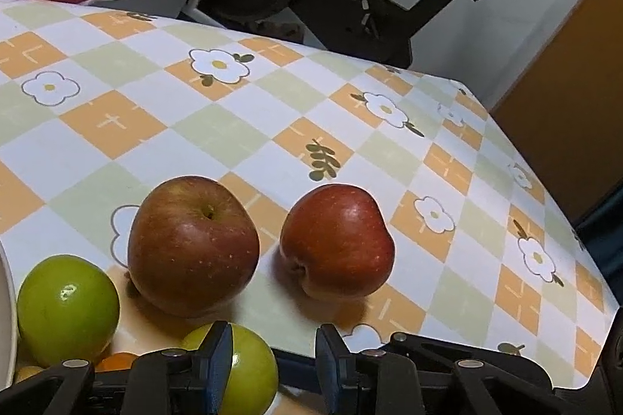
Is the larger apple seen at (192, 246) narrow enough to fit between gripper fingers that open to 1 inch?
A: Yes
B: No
B
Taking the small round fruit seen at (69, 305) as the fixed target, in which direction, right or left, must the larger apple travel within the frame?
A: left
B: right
A
